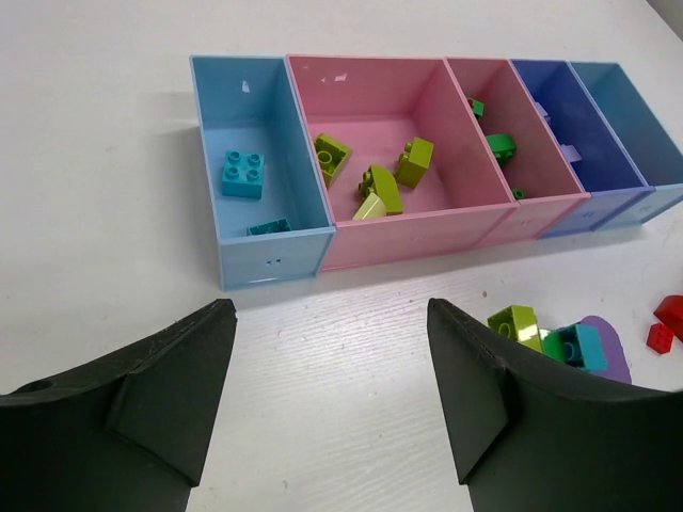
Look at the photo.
> How far away along the pointing direction is the small red lego @ (x=660, y=336) from the gripper fingertips in millimeters?
~102 mm.
> I'm aiming for the small red lego @ (x=660, y=336): left or right from here?
Right.
